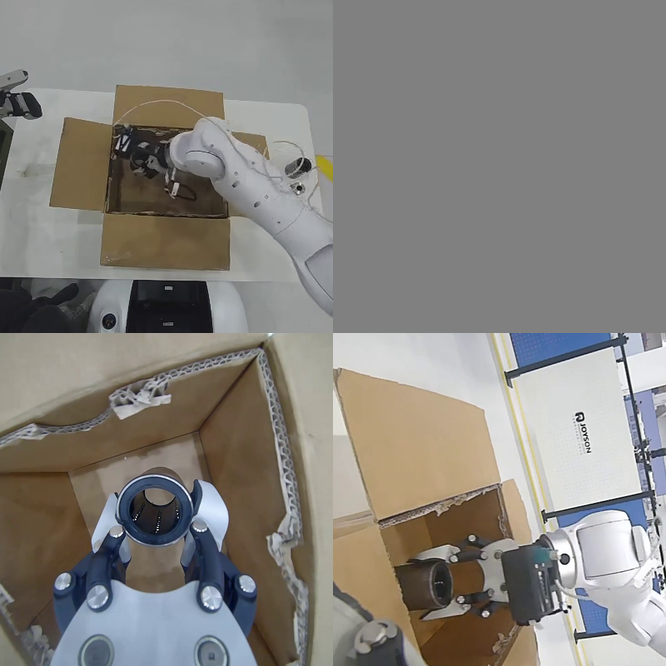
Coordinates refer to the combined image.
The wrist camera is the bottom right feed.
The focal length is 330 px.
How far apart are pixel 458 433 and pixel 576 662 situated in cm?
365.8

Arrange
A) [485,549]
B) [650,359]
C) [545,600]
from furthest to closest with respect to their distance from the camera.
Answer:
[650,359] → [485,549] → [545,600]

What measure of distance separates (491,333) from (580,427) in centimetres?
116.0

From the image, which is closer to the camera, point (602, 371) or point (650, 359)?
point (602, 371)

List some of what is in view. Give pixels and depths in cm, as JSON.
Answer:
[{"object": "cylinder", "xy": [427, 582], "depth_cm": 36.1}]

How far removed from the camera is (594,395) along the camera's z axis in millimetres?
2992

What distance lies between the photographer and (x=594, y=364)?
116.49 inches

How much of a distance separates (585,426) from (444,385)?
143.8 centimetres

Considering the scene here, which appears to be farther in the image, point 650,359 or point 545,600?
point 650,359

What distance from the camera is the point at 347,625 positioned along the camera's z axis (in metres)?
0.095

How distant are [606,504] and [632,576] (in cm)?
285.1

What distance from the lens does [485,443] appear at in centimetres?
52.2

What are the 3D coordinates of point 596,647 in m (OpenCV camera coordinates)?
(1.060, 1.659, 3.423)

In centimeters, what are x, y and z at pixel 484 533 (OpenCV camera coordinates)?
(-2.6, 5.9, 58.7)

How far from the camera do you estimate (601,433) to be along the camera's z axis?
301.8 centimetres

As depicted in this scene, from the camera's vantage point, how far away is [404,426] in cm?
34.3

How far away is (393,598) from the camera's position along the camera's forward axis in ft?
0.964

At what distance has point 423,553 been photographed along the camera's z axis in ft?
1.258
